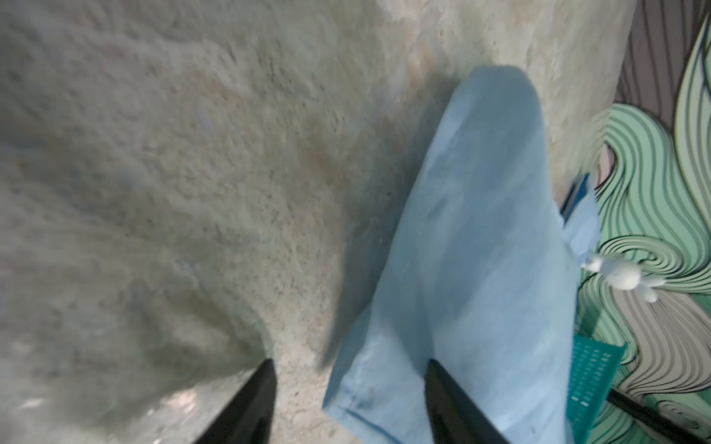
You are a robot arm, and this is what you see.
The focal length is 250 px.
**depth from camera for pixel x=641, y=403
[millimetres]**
Somewhere near 646 millimetres.

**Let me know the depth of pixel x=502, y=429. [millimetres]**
Its depth is about 96 millimetres.

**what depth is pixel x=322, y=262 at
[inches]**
The camera is 4.0 inches from pixel x=322, y=262.

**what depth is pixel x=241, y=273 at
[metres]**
Estimated at 0.082 metres.

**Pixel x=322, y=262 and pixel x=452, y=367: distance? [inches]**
Roughly 2.4 inches.

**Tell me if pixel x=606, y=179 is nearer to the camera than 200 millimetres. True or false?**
False

